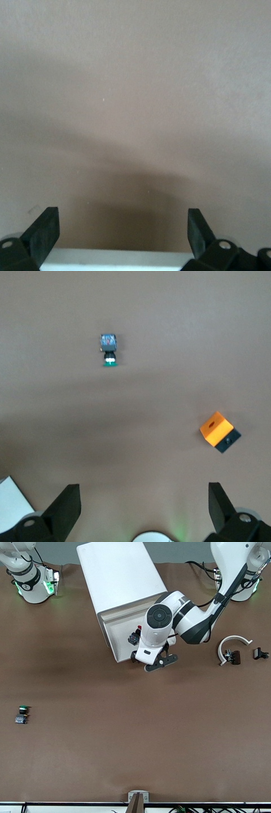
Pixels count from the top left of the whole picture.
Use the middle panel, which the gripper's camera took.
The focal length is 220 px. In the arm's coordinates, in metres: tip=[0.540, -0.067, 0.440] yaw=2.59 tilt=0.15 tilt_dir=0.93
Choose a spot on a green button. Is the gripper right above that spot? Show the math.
Green button: pixel (109, 349)
Going straight down, the gripper lands at: (155, 386)
Gap right in the picture ≈ -0.112 m
Gap up in the picture ≈ 0.099 m
Picture right, in the arm's axes = (cos(yaw), sin(yaw)) = (cos(2.59), sin(2.59)) = (-0.852, 0.524)
Picture up, in the arm's axes = (-sin(yaw), cos(yaw)) = (-0.524, -0.852)
Move = gap right · picture right + gap up · picture up = -0.112 · (-0.852, 0.524) + 0.099 · (-0.524, -0.852) = (0.044, -0.143) m
Goal = tip + move = (0.540, -0.067) + (0.044, -0.143) = (0.584, -0.210) m
Length of the move = √(0.044² + (-0.143)²) = 0.150 m
Lined up (within 0.02 m)? 0.150 ≥ 0.02, so no
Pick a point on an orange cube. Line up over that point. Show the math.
Orange cube: pixel (219, 432)
Going straight down, the gripper lands at: (155, 386)
Gap right in the picture ≈ 0.162 m
Gap up in the picture ≈ -0.106 m
Picture right, in the arm's axes = (cos(yaw), sin(yaw)) = (cos(2.59), sin(2.59)) = (-0.852, 0.524)
Picture up, in the arm's axes = (-sin(yaw), cos(yaw)) = (-0.524, -0.852)
Move = gap right · picture right + gap up · picture up = 0.162 · (-0.852, 0.524) + (-0.106) · (-0.524, -0.852) = (-0.082, 0.175) m
Goal = tip + move = (0.540, -0.067) + (-0.082, 0.175) = (0.458, 0.108) m
Length of the move = √((-0.082)² + 0.175²) = 0.193 m
Lined up before the move (within 0.02 m)? 0.193 ≥ 0.02, so no
